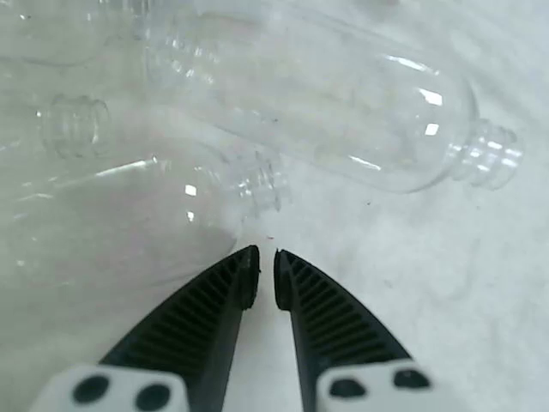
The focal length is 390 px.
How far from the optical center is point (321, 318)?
0.103 m

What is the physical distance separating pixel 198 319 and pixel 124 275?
6.2 cm

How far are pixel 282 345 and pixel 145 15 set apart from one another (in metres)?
0.144

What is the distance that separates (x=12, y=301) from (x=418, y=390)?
0.463ft

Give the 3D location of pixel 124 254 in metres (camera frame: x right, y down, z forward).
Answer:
(-0.061, 0.019, 0.149)

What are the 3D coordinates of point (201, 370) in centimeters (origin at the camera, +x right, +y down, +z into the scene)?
(-1.8, 3.6, 8.5)

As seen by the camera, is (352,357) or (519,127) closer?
(352,357)

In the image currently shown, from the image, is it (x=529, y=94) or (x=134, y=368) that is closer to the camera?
(x=134, y=368)

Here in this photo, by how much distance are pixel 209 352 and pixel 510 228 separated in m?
0.150

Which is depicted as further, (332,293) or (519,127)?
(519,127)

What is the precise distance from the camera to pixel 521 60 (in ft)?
0.602

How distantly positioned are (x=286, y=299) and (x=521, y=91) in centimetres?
15.2

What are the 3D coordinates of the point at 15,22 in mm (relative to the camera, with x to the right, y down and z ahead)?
(-105, -73, 152)

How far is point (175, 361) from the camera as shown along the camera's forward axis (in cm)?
8.7

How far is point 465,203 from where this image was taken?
0.175 meters

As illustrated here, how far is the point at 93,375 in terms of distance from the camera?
0.254 feet

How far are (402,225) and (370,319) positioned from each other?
0.080 meters

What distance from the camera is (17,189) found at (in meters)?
0.144

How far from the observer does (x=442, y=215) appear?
17.4cm

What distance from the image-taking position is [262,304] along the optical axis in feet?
0.513

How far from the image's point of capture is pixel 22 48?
0.499ft
